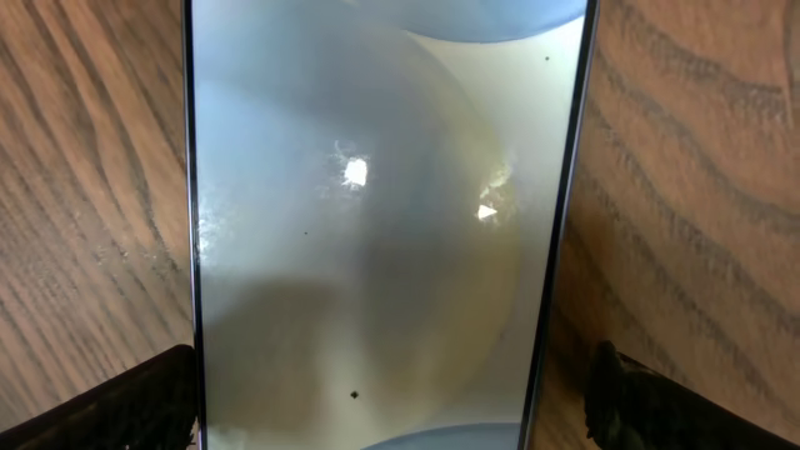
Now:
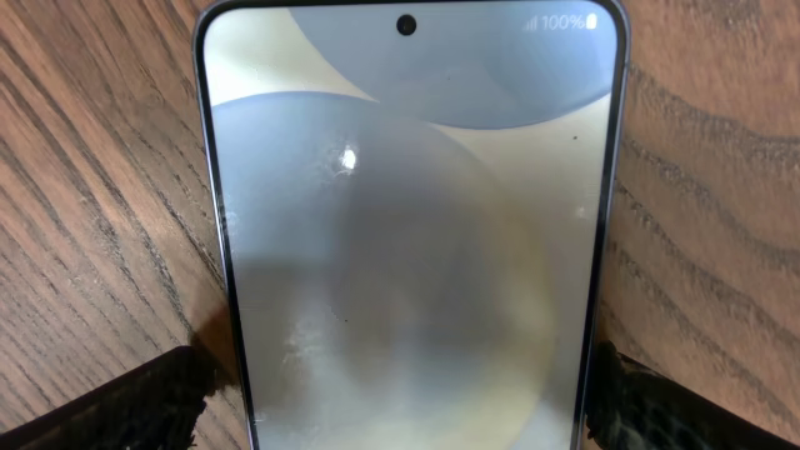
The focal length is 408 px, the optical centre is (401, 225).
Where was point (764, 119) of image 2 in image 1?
[748, 65]
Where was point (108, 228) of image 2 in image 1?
[85, 119]
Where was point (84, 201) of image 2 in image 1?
[64, 89]
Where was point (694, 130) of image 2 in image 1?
[679, 70]
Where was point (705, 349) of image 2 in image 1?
[682, 305]
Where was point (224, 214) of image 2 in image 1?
moved
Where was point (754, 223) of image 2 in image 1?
[735, 172]
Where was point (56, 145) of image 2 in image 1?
[42, 26]
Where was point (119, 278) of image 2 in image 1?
[90, 174]
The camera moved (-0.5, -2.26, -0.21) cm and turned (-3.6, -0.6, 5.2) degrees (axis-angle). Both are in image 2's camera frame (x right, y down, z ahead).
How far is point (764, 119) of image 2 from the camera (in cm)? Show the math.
Same point in image 1: (748, 65)
Lens distortion: small
Corrected for the turn = (748, 65) rotated by (3.6, 0.6, -5.2) degrees = (748, 0)
Disparity in y = 0 - 119 = -119 px
Pixels from centre = 0 - 225 = -225 px
Depth = (focal length * move down - pixels from centre * move ahead) / disparity = (408 * (-2.26) - (-225) * (-0.21)) / (-119) = (-922.08 - 47.25) / (-119) = -969.33 / (-119) = 8.1 cm
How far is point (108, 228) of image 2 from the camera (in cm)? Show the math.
Same point in image 1: (85, 119)
Lens distortion: small
Corrected for the turn = (85, 119) rotated by (3.6, 0.6, -5.2) degrees = (77, 122)
Disparity in y = 122 - 228 = -106 px
Pixels from centre = 122 - 225 = -103 px
Depth = (focal length * move down - pixels from centre * move ahead) / disparity = (408 * (-2.26) - (-103) * (-0.21)) / (-106) = (-922.08 - 21.63) / (-106) = -943.71 / (-106) = 8.9 cm
